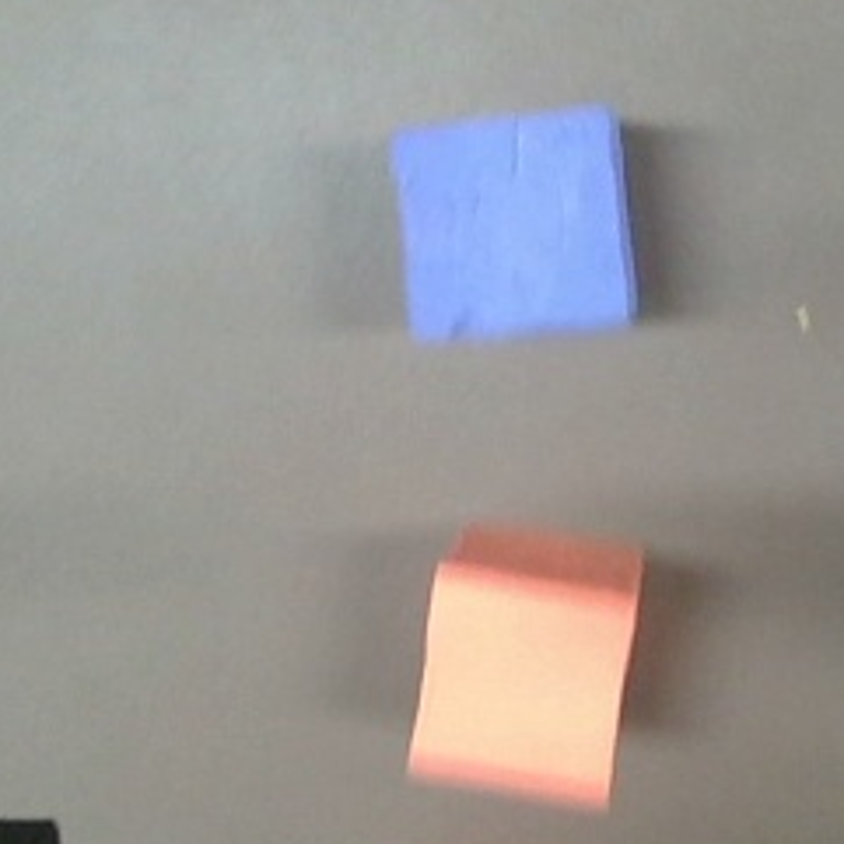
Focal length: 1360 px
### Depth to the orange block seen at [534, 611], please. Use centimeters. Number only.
38.4

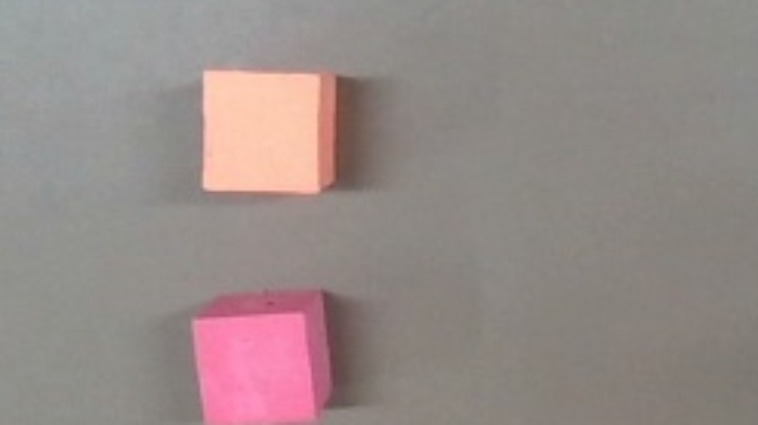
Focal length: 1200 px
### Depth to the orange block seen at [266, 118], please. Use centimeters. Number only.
59.6

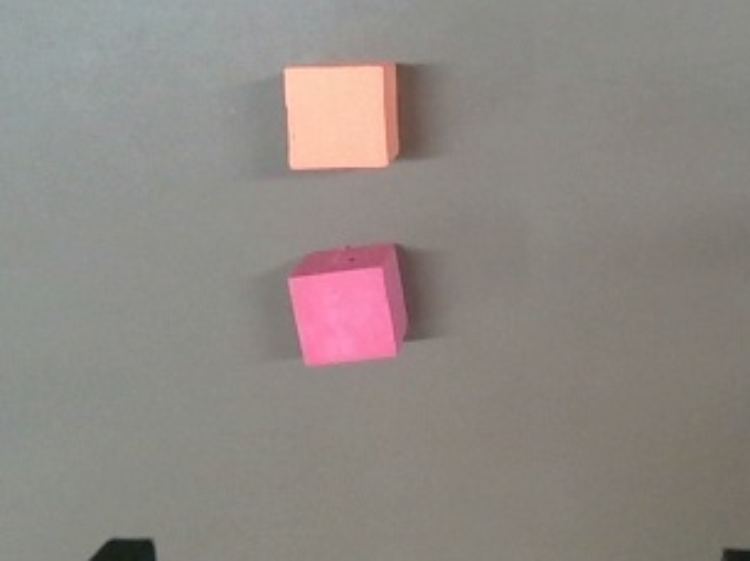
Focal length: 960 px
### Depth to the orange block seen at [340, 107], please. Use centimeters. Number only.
55.9

